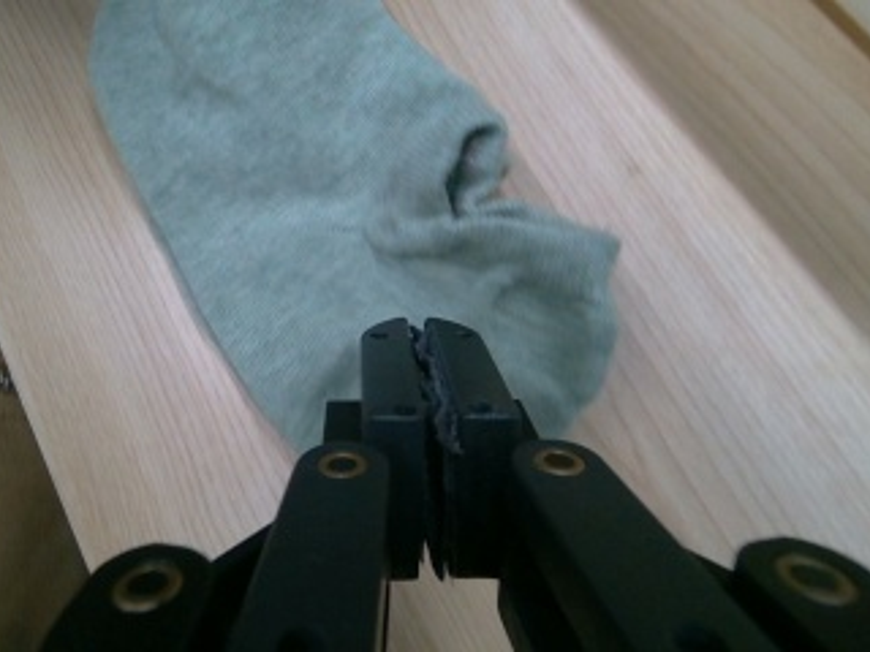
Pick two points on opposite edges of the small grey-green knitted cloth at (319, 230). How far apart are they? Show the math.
Physical size ~ 8.4 cm
Endpoints: (213, 329), (470, 91)
Size in pixels = sqrt((470 - 213)**2 + (329 - 91)**2) = 350 px
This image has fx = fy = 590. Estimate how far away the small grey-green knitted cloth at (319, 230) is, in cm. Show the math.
Distance from the camera = focal length * physical size / size in pixels = 590 * 8.4 / 350 = 14.2 cm
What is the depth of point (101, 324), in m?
0.151
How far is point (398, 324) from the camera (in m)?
0.097
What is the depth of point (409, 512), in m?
0.072
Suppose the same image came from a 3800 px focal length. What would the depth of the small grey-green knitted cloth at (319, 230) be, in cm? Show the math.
Distance from the camera = focal length * physical size / size in pixels = 3800 * 8.4 / 350 = 91.2 cm
